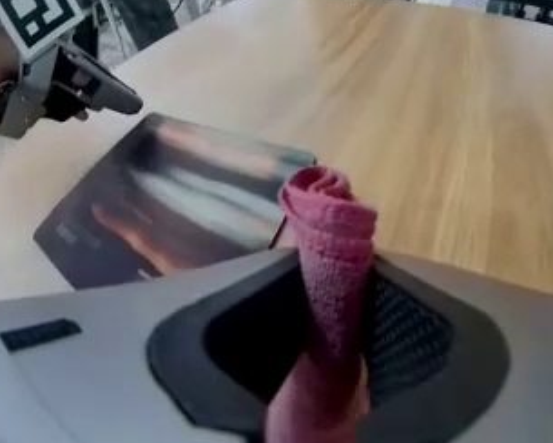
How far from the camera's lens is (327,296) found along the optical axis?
98 mm

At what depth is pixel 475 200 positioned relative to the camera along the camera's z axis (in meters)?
0.181

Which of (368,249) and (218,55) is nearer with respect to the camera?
(368,249)

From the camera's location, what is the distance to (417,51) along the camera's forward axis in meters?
0.289

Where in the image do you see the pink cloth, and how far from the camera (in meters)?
[327,276], 0.093 meters

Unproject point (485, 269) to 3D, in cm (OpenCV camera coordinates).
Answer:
(13.4, 4.3, 15.8)

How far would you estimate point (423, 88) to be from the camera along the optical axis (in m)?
0.253

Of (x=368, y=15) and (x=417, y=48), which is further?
(x=368, y=15)

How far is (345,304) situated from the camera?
0.099 meters

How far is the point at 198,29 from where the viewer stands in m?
0.471

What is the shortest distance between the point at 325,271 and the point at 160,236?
179 millimetres

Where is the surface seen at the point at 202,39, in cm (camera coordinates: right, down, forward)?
(-15.9, -32.8, 43.9)

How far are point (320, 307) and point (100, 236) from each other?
0.736ft

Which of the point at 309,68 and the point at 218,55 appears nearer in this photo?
the point at 309,68

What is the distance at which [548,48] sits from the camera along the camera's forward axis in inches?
9.08

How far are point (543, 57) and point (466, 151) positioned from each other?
268mm

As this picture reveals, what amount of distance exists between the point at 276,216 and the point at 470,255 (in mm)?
144

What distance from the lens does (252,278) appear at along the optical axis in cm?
9.4
